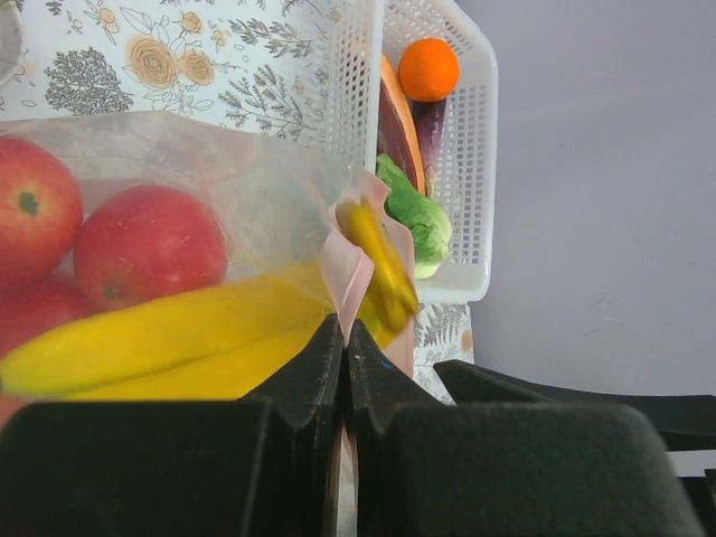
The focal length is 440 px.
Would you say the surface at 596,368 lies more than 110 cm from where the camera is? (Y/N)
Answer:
N.
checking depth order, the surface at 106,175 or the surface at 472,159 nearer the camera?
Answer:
It's the surface at 106,175.
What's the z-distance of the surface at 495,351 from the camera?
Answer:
It's 80.8 cm away.
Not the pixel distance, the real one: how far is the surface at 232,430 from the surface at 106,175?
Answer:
Around 35.2 cm.
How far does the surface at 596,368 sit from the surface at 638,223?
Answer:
~23.8 cm
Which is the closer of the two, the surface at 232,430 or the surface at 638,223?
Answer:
It looks like the surface at 232,430 is nearer.
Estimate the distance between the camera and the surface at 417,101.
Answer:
About 58.9 cm.
